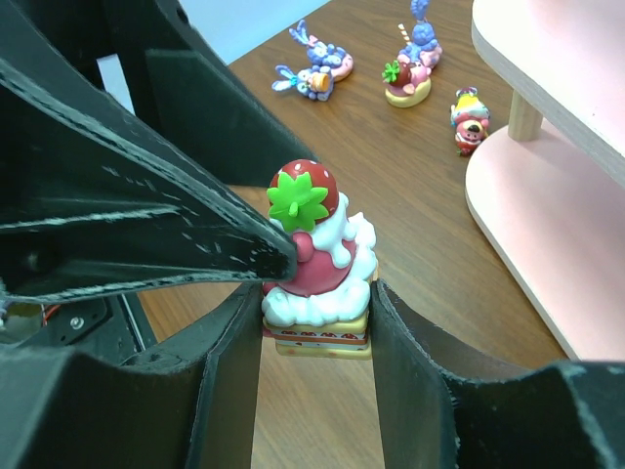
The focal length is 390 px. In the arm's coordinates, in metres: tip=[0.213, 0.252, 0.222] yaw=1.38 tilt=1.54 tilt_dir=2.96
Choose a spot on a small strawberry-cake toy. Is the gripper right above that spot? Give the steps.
Small strawberry-cake toy: at (315, 312)
Going straight down, the gripper lands at: (316, 286)
Offset right in the image ≈ 0.005 m
Offset up in the image ≈ -0.019 m
Image right, in the arm's axes = (cos(yaw), sin(yaw)) = (cos(1.38), sin(1.38)) = (0.190, 0.982)
Image up, in the arm's axes = (-sin(yaw), cos(yaw)) = (-0.982, 0.190)
Move = offset right * image right + offset up * image up = 0.005 * (0.190, 0.982) + (-0.019) * (-0.982, 0.190) = (0.020, 0.001) m
Goal = tip + move = (0.213, 0.252) + (0.020, 0.001) = (0.233, 0.253) m
Distance to move = sqrt(0.020^2 + 0.001^2) = 0.02002 m
Lined up (within 0.02 m)? 0.02002 >= 0.02, so no
